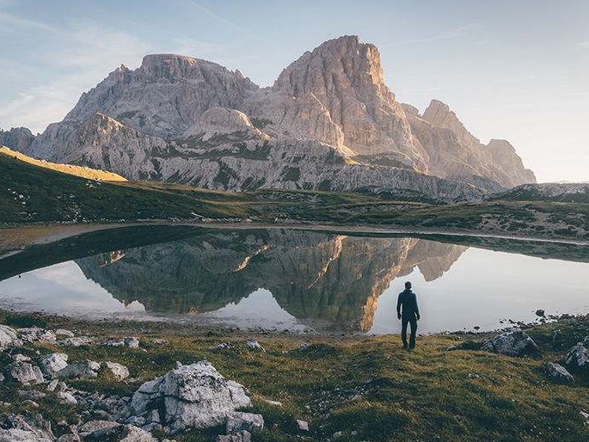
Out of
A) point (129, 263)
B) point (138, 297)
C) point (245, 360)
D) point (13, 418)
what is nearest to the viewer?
point (13, 418)

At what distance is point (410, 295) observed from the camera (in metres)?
23.4

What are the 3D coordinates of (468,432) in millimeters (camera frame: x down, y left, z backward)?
(8374, -6864, -12582)

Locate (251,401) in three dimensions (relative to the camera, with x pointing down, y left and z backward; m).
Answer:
(8.54, 2.02, -15.18)

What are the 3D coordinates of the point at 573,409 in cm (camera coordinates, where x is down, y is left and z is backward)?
(834, -1226, -1394)

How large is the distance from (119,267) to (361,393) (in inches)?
2357

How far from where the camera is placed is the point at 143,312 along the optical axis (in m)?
41.2

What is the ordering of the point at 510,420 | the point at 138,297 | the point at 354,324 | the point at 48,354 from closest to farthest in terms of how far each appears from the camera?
the point at 510,420
the point at 48,354
the point at 354,324
the point at 138,297

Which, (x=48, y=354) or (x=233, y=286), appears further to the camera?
(x=233, y=286)

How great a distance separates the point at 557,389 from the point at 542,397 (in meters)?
2.49

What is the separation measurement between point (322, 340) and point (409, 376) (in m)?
17.0

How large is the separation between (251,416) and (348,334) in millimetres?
24796

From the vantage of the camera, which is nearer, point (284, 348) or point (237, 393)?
point (237, 393)

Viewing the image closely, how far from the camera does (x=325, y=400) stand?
16.5 metres

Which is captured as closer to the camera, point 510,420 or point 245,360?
point 510,420

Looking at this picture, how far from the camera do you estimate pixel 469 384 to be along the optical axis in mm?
16278

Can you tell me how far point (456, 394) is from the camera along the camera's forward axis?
49.9ft

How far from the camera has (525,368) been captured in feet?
64.2

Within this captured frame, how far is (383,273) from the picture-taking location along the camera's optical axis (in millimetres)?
65322

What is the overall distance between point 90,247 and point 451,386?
8726 centimetres

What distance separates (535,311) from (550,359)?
2755 centimetres

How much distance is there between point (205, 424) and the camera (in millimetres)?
13037

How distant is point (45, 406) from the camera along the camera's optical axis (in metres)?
12.8
